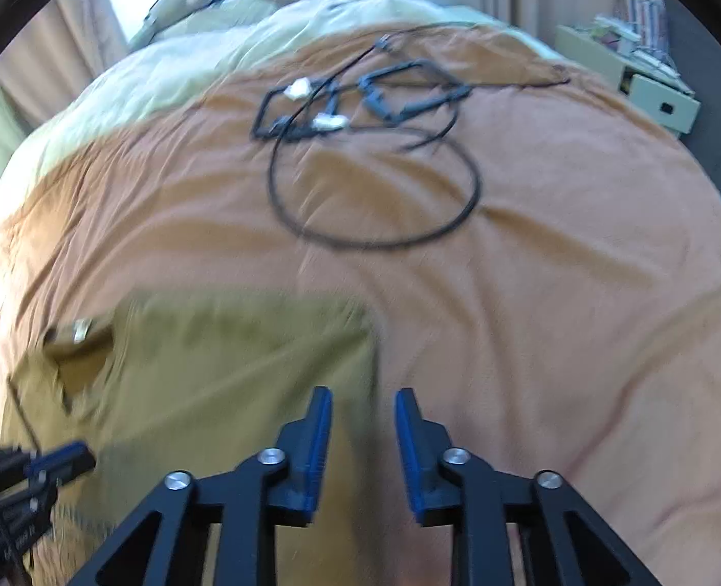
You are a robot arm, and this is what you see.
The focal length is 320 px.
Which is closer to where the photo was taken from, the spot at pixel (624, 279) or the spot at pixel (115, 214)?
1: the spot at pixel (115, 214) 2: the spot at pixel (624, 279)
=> 2
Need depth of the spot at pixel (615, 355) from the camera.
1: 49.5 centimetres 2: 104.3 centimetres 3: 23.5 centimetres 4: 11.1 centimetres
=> 4
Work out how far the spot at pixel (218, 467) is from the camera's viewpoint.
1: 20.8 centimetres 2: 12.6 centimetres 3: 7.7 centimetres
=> 2
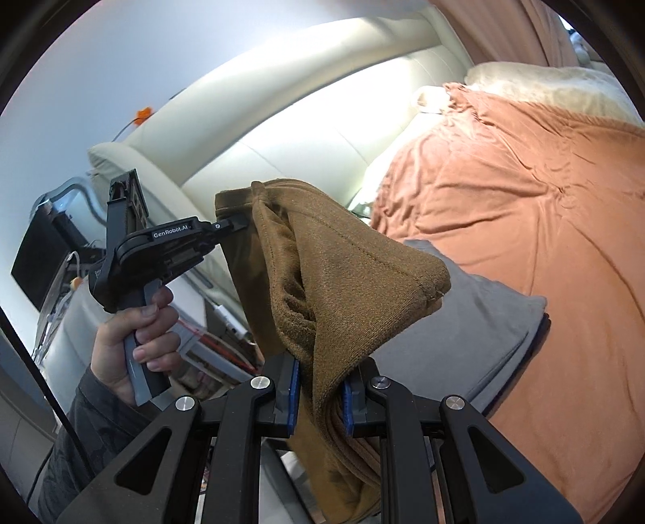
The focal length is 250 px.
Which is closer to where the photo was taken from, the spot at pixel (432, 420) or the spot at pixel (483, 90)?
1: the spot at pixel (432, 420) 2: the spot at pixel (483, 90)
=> 1
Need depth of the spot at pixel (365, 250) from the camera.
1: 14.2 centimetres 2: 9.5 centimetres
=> 2
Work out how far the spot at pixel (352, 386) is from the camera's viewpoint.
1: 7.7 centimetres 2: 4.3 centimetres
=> 1
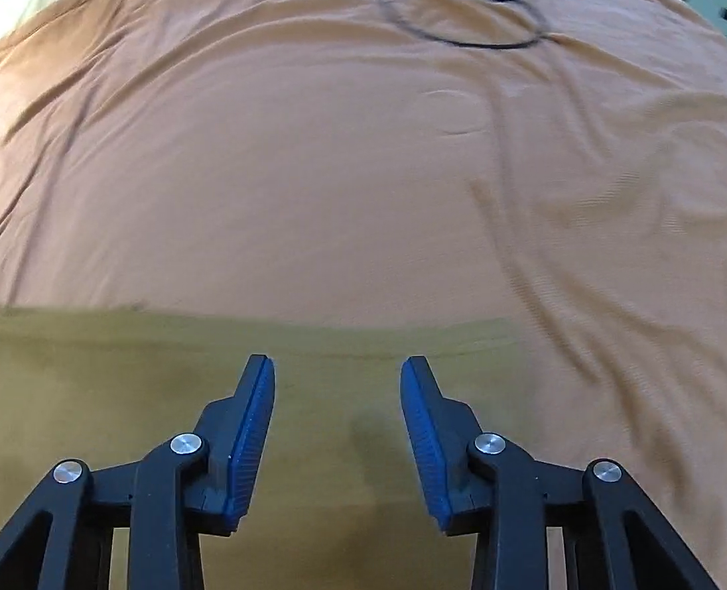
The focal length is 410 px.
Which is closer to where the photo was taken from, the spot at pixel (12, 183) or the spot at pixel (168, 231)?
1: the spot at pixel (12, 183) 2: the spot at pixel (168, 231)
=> 2
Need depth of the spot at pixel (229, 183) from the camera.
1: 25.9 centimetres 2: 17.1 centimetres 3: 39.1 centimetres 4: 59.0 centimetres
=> 1
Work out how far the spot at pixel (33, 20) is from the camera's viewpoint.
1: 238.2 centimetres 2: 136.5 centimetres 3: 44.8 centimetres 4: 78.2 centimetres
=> 3
